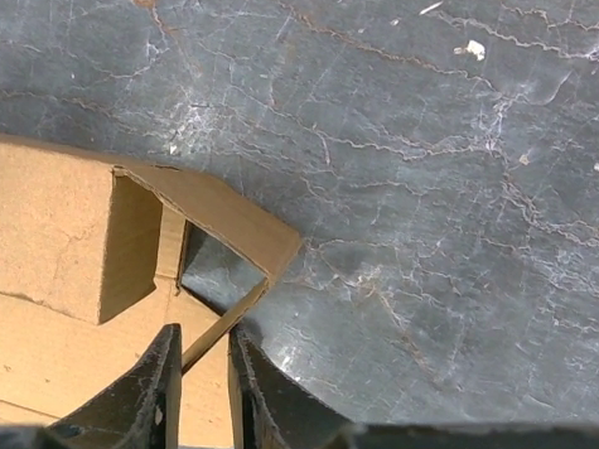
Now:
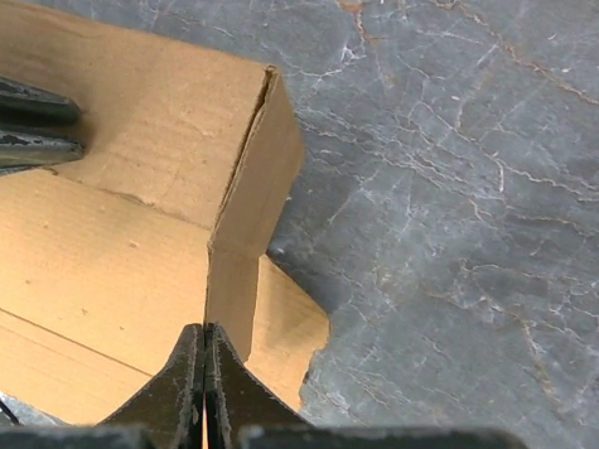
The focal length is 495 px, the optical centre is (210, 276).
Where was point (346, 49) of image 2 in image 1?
[149, 45]
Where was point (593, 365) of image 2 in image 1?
[457, 327]
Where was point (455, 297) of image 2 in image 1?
[309, 279]
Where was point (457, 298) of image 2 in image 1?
[310, 280]
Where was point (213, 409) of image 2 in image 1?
on the gripper
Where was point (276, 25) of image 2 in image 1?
[79, 33]
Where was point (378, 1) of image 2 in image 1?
out of view
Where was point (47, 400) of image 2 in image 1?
out of view
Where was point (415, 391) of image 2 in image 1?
hidden
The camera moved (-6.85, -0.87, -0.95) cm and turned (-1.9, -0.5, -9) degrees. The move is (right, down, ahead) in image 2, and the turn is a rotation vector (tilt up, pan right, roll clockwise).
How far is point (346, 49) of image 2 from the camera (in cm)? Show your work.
Match in image 1: (149, 45)
Lens distortion: small
Corrected for the turn = (149, 45) rotated by (1.9, 0.5, 9) degrees = (191, 18)
Parallax in x = 191 − 346 = -155 px
Pixels from centre = 191 − 210 = -19 px
Depth = (focal length × move right − pixels from centre × move ahead) / parallax = (495 × (-6.85) − (-19) × (-0.95)) / (-155) = (-3390.75 − 18.05) / (-155) = -3408.8 / (-155) = 22.0 cm
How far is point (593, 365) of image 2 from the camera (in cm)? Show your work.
Match in image 1: (457, 327)
Lens distortion: small
Corrected for the turn = (457, 327) rotated by (1.9, 0.5, 9) degrees = (452, 349)
Parallax in x = 452 − 593 = -141 px
Pixels from centre = 452 − 210 = 242 px
Depth = (focal length × move right − pixels from centre × move ahead) / parallax = (495 × (-6.85) − 242 × (-0.95)) / (-141) = (-3390.75 − (-229.9)) / (-141) = -3160.85 / (-141) = 22.4 cm
